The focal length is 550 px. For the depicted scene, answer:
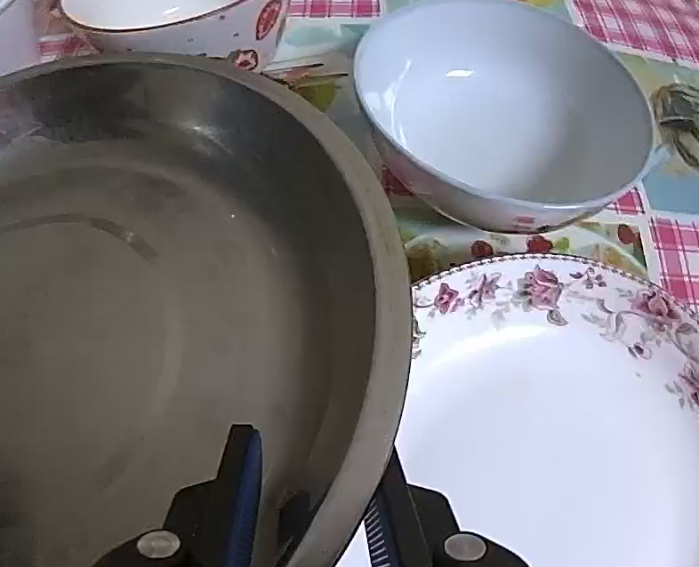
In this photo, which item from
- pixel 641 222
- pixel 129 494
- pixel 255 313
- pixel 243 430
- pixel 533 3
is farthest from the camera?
pixel 533 3

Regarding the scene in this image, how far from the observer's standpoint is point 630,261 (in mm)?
213

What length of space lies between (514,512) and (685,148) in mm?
208

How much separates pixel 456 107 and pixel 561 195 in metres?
0.058

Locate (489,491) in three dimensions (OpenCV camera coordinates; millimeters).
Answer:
(46, 67, 165)

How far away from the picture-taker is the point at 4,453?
0.131 meters

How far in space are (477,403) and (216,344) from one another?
88mm

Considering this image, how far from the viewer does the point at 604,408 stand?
0.581 ft

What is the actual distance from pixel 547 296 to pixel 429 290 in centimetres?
4.6

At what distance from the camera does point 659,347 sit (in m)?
0.178

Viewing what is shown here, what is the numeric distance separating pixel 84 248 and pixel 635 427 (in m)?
0.201

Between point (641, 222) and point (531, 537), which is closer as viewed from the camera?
point (531, 537)

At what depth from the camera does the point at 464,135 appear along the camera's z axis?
22.0 centimetres

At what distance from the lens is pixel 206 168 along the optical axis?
173 millimetres

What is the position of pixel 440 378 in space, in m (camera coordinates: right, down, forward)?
(0.031, 0.031, 0.180)

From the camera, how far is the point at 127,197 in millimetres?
173

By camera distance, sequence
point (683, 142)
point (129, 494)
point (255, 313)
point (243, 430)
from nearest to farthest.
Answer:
point (243, 430) < point (129, 494) < point (255, 313) < point (683, 142)

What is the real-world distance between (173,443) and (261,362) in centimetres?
3.2

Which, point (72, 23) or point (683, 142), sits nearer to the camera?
point (72, 23)

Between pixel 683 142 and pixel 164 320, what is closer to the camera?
pixel 164 320

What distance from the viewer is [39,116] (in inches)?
6.98

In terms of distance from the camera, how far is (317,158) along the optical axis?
0.149 meters

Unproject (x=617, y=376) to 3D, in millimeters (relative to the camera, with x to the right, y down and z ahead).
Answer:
(99, 33, 181)
